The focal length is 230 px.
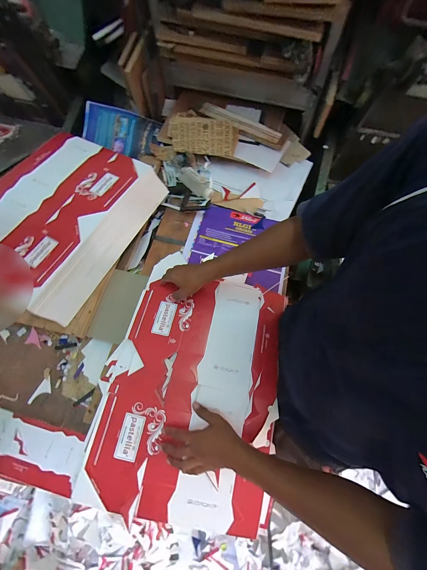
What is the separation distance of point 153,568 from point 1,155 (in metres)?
1.87

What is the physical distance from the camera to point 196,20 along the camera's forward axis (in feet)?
2.35

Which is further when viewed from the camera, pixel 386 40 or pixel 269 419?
pixel 386 40

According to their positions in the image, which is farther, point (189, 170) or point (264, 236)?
point (189, 170)

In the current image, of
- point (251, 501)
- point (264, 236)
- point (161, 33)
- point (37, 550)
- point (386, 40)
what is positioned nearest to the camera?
point (264, 236)

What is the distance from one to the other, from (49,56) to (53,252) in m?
0.85

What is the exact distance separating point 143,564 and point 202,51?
204.6 cm

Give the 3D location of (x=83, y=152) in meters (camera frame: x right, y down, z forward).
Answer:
(-0.444, -0.454, 0.789)

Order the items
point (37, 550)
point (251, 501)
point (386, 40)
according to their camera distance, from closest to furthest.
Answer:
1. point (251, 501)
2. point (386, 40)
3. point (37, 550)

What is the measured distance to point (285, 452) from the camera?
0.56 meters

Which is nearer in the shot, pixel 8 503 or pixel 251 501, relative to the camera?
pixel 251 501

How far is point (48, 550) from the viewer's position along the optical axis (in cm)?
101.9

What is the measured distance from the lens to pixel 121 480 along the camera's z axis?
48.9 centimetres

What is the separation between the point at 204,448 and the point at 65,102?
146.3 centimetres

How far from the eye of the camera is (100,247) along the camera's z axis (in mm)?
689

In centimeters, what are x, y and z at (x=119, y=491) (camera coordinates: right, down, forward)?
(-19.8, 43.4, 48.5)

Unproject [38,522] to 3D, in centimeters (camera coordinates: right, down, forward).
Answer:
(-80.8, 109.7, 106.5)

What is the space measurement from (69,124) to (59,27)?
354mm

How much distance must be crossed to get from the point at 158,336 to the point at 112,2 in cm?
118.3

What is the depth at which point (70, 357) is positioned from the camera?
2.211 ft

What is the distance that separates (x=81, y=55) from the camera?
38.35 inches

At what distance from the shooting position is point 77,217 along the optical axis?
2.219ft

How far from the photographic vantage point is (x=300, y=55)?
26.74 inches
